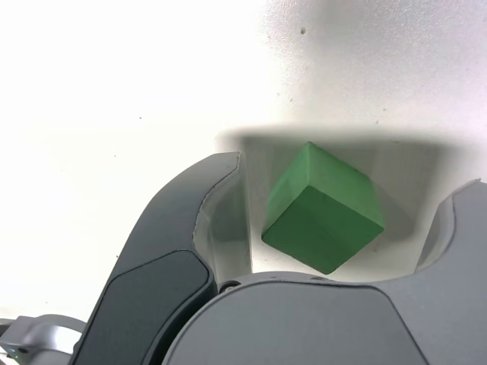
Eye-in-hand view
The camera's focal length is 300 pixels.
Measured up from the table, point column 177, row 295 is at 4 in.
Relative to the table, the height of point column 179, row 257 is 4 in.
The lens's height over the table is 6 in.
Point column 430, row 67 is 0 in above the table.
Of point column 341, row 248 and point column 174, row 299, point column 341, row 248 is lower.
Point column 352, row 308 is 4 in above the table.
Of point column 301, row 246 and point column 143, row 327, point column 301, row 246 is lower.
